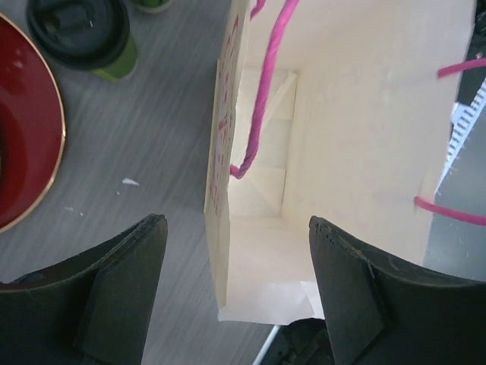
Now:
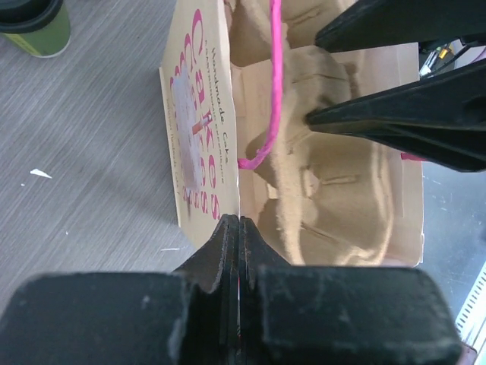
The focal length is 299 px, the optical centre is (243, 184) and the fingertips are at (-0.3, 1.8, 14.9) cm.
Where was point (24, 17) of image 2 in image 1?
[102, 53]
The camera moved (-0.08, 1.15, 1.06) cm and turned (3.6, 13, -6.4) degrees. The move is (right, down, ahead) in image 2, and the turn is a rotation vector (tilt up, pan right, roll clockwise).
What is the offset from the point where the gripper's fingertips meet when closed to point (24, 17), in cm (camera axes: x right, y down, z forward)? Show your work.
In image 1: (102, 53)
Lens distortion: small
With the camera's turn undone = (102, 53) rotated by (-3.6, -13, 6.4) degrees = (31, 38)
Shift in y = 38 - 17 = 21 px
Pixels from centre = 38 - 184 = -146 px
Depth = (focal length * move down - pixels from centre * move ahead) / shift = (299 * 1.15 - (-146) * 1.06) / 21 = (343.85 - (-154.76)) / 21 = 498.61 / 21 = 23.7 cm
Right of the camera: about -17.5 cm
Down from the camera: about -13.3 cm
Offset = (right, down, depth) - fingertips = (-17.5, -13.3, 23.7) - (-0.3, 1.8, 14.9) = (-17.2, -15.1, 8.8) cm
Is that point where the fingertips would close? no
